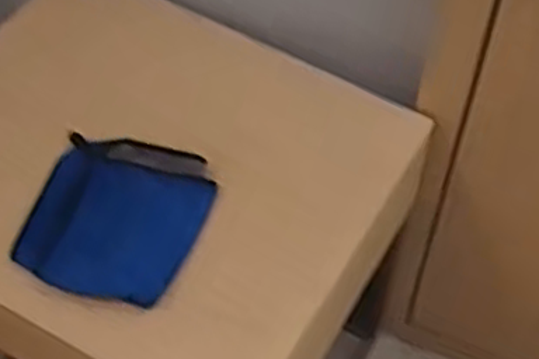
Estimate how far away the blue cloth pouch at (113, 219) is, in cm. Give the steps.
Edges: (155, 145), (80, 295)
Physical size ≈ 18.2 cm
Size in the image = √((155 - 80)² + (295 - 145)²) = 168 px
Focal length ≈ 870 px
Depth = focal length × physical size / size in the image = 870 × 18.2 / 168 = 94.2 cm
